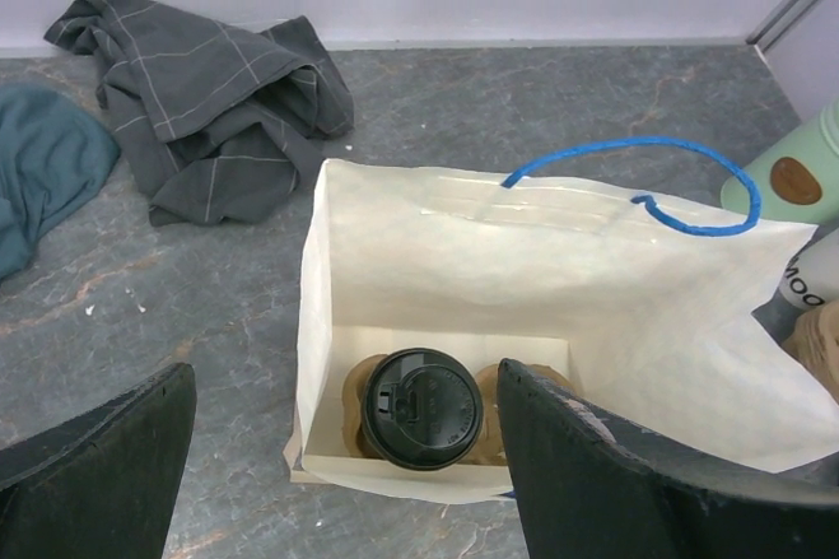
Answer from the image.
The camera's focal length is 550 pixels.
In order to align with the round black lid at 423,399, should the arm translate left or right?
Answer: right
how far do the fingers have to go forward to get to the round black lid at 423,399
Report lengths in cm. Leave out the unit.
Answer: 11.6
How distant is the white paper bag at 531,273 from the gripper fingertips, in cm? Leave out the unit.
Answer: 28.3
